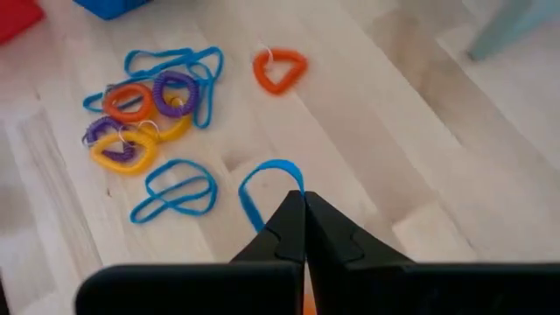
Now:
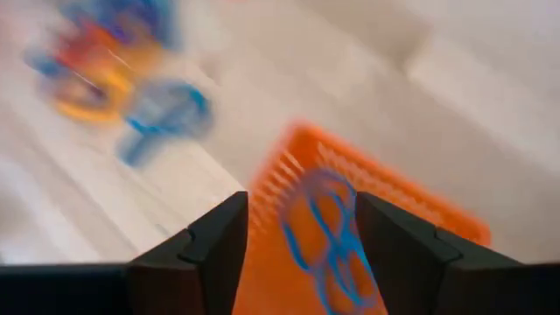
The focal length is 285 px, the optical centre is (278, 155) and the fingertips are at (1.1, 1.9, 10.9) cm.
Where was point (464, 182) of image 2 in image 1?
out of view
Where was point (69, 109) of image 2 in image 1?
[103, 157]
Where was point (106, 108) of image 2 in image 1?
[134, 165]
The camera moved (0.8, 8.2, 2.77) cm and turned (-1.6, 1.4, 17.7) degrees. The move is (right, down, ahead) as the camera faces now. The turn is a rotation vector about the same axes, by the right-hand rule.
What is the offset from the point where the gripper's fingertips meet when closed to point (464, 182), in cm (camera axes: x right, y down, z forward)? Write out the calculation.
Same point in image 1: out of view, so can't triangulate
Depth by eye ~ 19.8 cm
Right of the camera ~ 13.1 cm
Down from the camera ~ 1.9 cm
From the fingertips = (right, down, depth) - fingertips = (13.1, 1.9, 19.8) - (1.1, 1.9, 10.9) = (12.0, 0.0, 8.9) cm
Between the fingers? no
